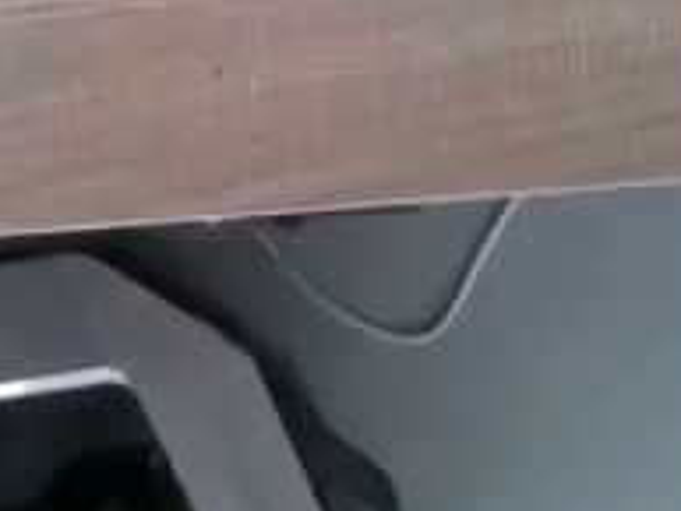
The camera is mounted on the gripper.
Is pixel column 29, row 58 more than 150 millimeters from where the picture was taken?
Yes.
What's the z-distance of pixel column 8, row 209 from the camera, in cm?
The camera is 31.6 centimeters from pixel column 8, row 209.
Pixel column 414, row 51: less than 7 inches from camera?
No.
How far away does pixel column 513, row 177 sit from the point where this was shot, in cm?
Approximately 31.7 centimeters.
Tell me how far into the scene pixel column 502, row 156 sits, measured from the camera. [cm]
That's 31.7 centimeters.
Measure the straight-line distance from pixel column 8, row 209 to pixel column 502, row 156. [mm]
roughly 136 millimeters
